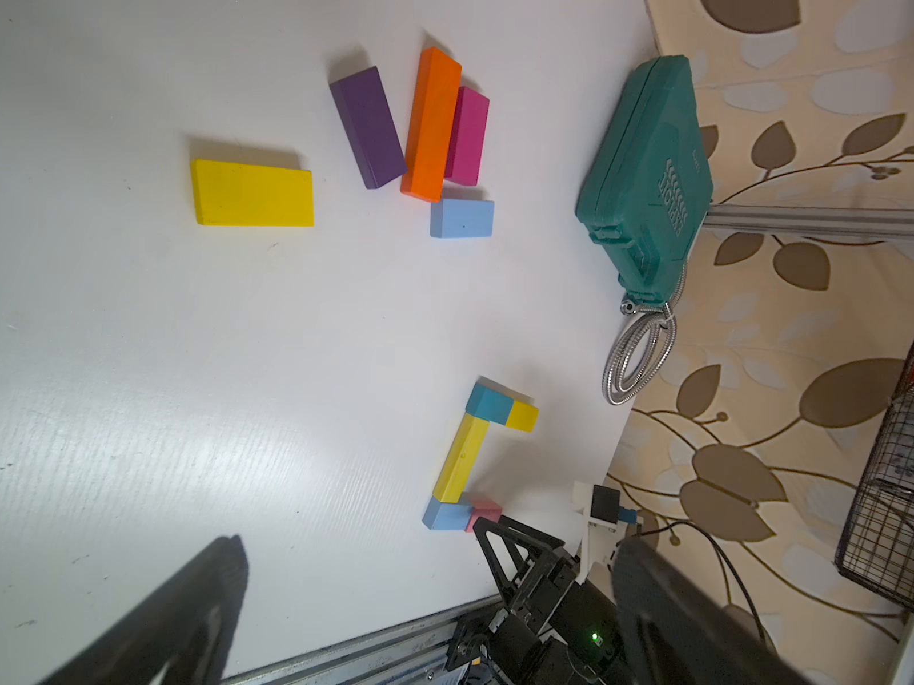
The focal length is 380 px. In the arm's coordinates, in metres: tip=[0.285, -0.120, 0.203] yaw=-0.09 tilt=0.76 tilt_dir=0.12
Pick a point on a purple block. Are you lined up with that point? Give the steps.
Purple block: at (357, 91)
Where the gripper would land if lowered straight down: (213, 353)
Offset right in the image ≈ 0.097 m
Offset up in the image ≈ 0.138 m
Image right, in the arm's axes = (cos(yaw), sin(yaw)) = (cos(-0.09), sin(-0.09)) = (0.996, -0.090)
Image up, in the arm's axes = (-sin(yaw), cos(yaw)) = (0.090, 0.996)
Move = offset right × image right + offset up × image up = 0.097 × (0.996, -0.090) + 0.138 × (0.090, 0.996) = (0.109, 0.129) m
New position = tip + move = (0.285, -0.120) + (0.109, 0.129) = (0.394, 0.009) m
Distance to move = √(0.109² + 0.129²) = 0.169 m
Lined up (within 0.02 m)? 0.169 ≥ 0.02, so no
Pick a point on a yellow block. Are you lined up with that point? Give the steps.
Yellow block: at (243, 193)
Where the gripper would land if lowered straight down: (213, 353)
Offset right in the image ≈ 0.024 m
Offset up in the image ≈ 0.083 m
Image right, in the arm's axes = (cos(yaw), sin(yaw)) = (cos(-0.09), sin(-0.09)) = (0.996, -0.090)
Image up, in the arm's axes = (-sin(yaw), cos(yaw)) = (0.090, 0.996)
Move = offset right × image right + offset up × image up = 0.024 × (0.996, -0.090) + 0.083 × (0.090, 0.996) = (0.031, 0.081) m
New position = tip + move = (0.285, -0.120) + (0.031, 0.081) = (0.316, -0.039) m
Distance to move = √(0.031² + 0.081²) = 0.087 m
Lined up (within 0.02 m)? 0.087 ≥ 0.02, so no
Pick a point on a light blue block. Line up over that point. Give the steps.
Light blue block: at (459, 217)
Where the gripper would land if lowered straight down: (213, 353)
Offset right in the image ≈ 0.183 m
Offset up in the image ≈ 0.068 m
Image right, in the arm's axes = (cos(yaw), sin(yaw)) = (cos(-0.09), sin(-0.09)) = (0.996, -0.090)
Image up, in the arm's axes = (-sin(yaw), cos(yaw)) = (0.090, 0.996)
Move = offset right × image right + offset up × image up = 0.183 × (0.996, -0.090) + 0.068 × (0.090, 0.996) = (0.188, 0.051) m
New position = tip + move = (0.285, -0.120) + (0.188, 0.051) = (0.473, -0.069) m
Distance to move = √(0.188² + 0.051²) = 0.195 m
Lined up before moving (within 0.02 m)? 0.195 ≥ 0.02, so no
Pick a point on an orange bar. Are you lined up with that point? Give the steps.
Orange bar: at (440, 72)
Where the gripper would land if lowered straight down: (213, 353)
Offset right in the image ≈ 0.162 m
Offset up in the image ≈ 0.157 m
Image right, in the arm's axes = (cos(yaw), sin(yaw)) = (cos(-0.09), sin(-0.09)) = (0.996, -0.090)
Image up, in the arm's axes = (-sin(yaw), cos(yaw)) = (0.090, 0.996)
Move = offset right × image right + offset up × image up = 0.162 × (0.996, -0.090) + 0.157 × (0.090, 0.996) = (0.175, 0.142) m
New position = tip + move = (0.285, -0.120) + (0.175, 0.142) = (0.460, 0.022) m
Distance to move = √(0.175² + 0.142²) = 0.225 m
Lined up (within 0.02 m)? 0.225 ≥ 0.02, so no
